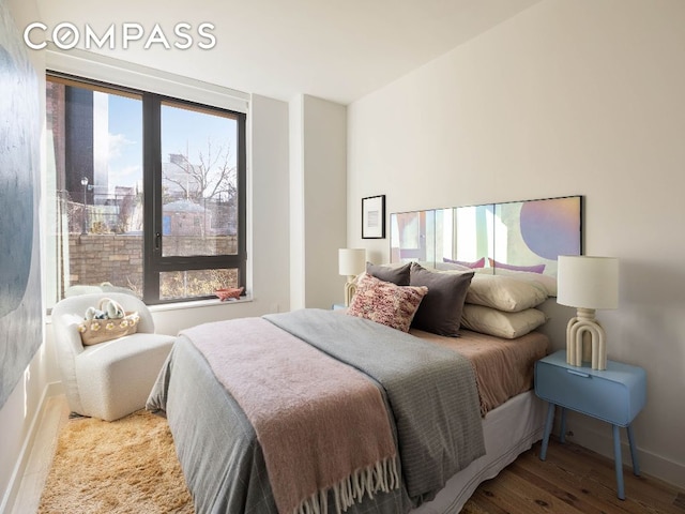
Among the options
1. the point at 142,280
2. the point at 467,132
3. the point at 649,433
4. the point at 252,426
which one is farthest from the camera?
the point at 142,280

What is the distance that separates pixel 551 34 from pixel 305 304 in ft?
9.95

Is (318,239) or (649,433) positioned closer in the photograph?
(649,433)

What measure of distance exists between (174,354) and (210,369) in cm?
62

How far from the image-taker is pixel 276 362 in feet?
5.29

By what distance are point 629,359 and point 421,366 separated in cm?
135

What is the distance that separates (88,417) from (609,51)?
401cm

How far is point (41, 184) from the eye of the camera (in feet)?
8.03

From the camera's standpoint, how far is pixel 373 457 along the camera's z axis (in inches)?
49.9

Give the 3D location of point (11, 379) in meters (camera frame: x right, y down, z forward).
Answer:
(-1.36, 0.50, 1.43)

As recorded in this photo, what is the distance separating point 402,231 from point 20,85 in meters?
2.74

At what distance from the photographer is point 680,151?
1.78 m

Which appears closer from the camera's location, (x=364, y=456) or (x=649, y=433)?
(x=364, y=456)

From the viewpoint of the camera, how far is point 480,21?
8.20 feet

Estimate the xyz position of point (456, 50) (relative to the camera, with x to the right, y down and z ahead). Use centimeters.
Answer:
(92, -167, 282)

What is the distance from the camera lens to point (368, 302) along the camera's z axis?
239 cm

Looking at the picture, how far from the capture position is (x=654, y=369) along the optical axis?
1.89m

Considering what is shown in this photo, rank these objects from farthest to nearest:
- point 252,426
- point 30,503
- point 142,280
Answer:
point 142,280
point 30,503
point 252,426

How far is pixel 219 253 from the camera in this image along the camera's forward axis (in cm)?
381

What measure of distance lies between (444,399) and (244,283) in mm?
2900

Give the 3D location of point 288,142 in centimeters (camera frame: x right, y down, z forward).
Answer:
(-63, -132, 403)

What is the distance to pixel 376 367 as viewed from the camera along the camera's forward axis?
1.54 metres

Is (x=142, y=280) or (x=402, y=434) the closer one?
(x=402, y=434)
